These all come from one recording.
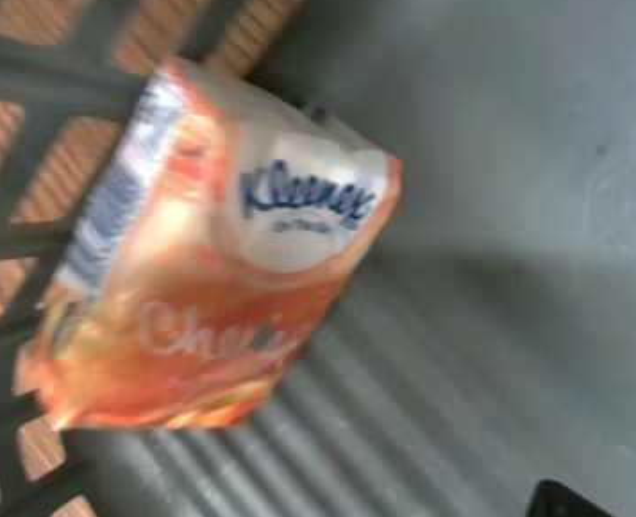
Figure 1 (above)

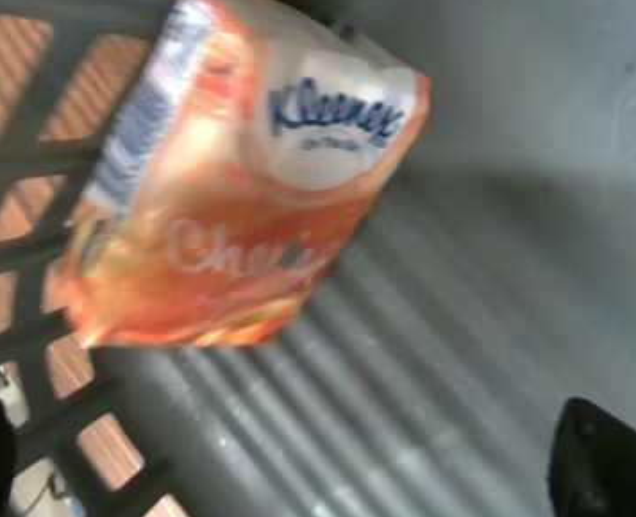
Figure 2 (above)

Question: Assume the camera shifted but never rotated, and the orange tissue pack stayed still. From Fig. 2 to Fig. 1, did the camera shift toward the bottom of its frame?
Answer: no

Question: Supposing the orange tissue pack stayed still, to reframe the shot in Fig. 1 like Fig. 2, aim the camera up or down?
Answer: down

